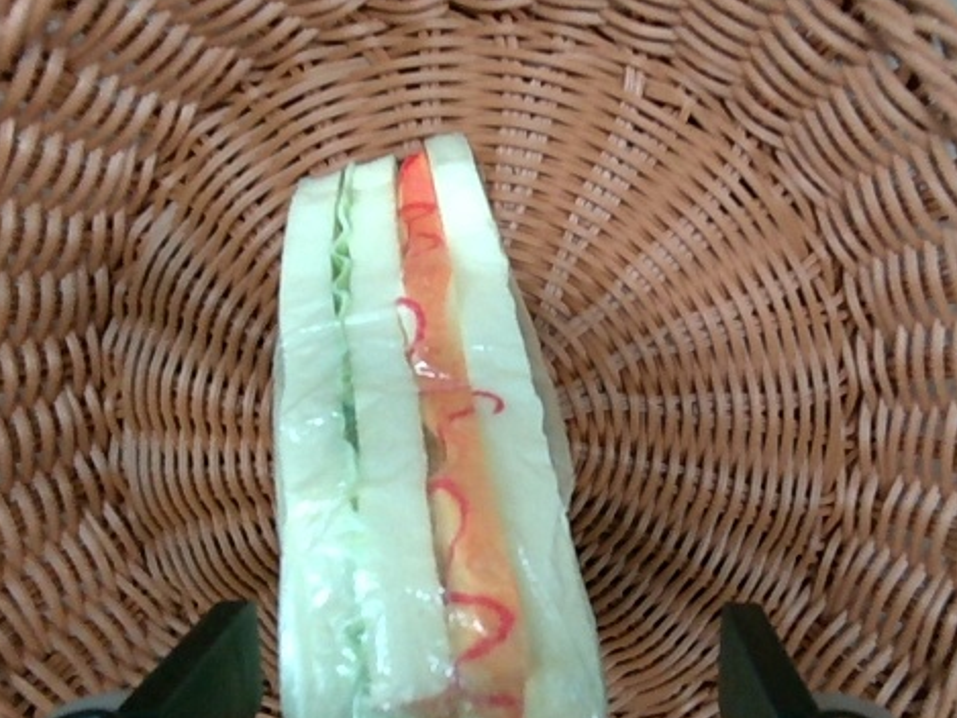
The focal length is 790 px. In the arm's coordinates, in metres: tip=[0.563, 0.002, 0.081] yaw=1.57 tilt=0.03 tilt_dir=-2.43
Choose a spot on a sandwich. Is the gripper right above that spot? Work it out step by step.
Sandwich: pixel (431, 517)
Spot straight below the gripper: (495, 616)
Offset right in the image ~ -0.008 m
Offset up in the image ~ 0.030 m
Image right, in the arm's axes = (cos(yaw), sin(yaw)) = (cos(1.57), sin(1.57)) = (0.001, 1.000)
Image up, in the arm's axes = (-sin(yaw), cos(yaw)) = (-1.000, 0.001)
Move = offset right * image right + offset up * image up = -0.008 * (0.001, 1.000) + 0.030 * (-1.000, 0.001) = (-0.030, -0.008) m
Target = tip + move = (0.563, 0.002) + (-0.030, -0.008) = (0.533, -0.006) m
Length of the move = sqrt((-0.030)**2 + (-0.008)**2) = 0.031 m
Lined up (within 0.02 m)? 0.031 >= 0.02, so no
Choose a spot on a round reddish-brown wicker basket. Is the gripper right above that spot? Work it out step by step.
Round reddish-brown wicker basket: pixel (855, 272)
Spot straight below the gripper: (495, 616)
Offset right in the image ~ 0.095 m
Offset up in the image ~ 0.068 m
Image right, in the arm's axes = (cos(yaw), sin(yaw)) = (cos(1.57), sin(1.57)) = (0.001, 1.000)
Image up, in the arm's axes = (-sin(yaw), cos(yaw)) = (-1.000, 0.001)
Move = offset right * image right + offset up * image up = 0.095 * (0.001, 1.000) + 0.068 * (-1.000, 0.001) = (-0.068, 0.095) m
Target = tip + move = (0.563, 0.002) + (-0.068, 0.095) = (0.495, 0.097) m
Length of the move = sqrt((-0.068)**2 + 0.095**2) = 0.117 m
Lined up (within 0.02 m)? 0.117 >= 0.02, so no
